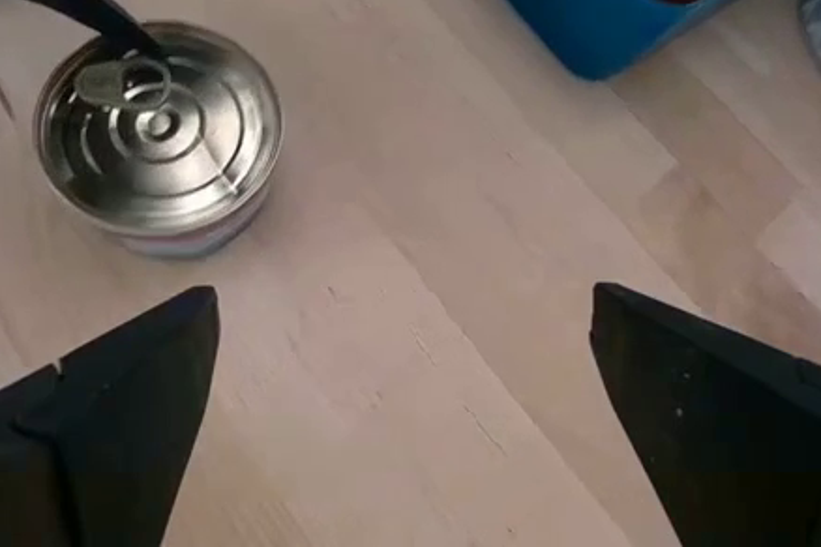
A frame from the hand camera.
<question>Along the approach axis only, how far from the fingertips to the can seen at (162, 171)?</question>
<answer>Around 10.2 centimetres forward.</answer>
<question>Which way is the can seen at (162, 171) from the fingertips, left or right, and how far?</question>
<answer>I'd say 7.6 centimetres left.</answer>
